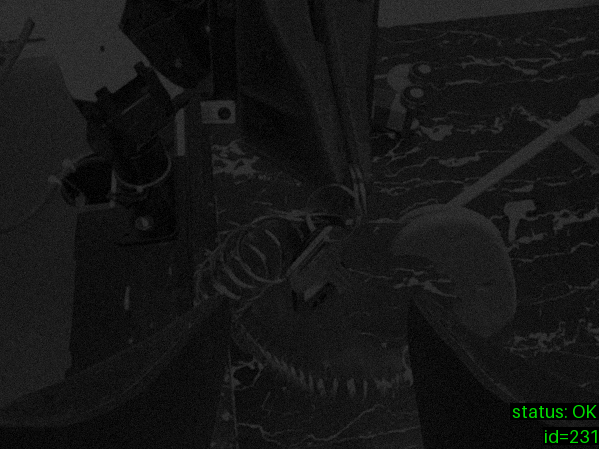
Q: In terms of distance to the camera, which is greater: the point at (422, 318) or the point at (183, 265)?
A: the point at (183, 265)
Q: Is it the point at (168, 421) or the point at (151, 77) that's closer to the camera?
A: the point at (168, 421)
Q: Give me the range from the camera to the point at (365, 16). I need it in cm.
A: 18.1 centimetres
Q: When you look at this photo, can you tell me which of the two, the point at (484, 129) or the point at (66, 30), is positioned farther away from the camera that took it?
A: the point at (484, 129)
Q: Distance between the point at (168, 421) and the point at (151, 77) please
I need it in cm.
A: 46.8 centimetres
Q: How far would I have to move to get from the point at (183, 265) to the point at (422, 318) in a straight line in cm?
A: 45.7 centimetres
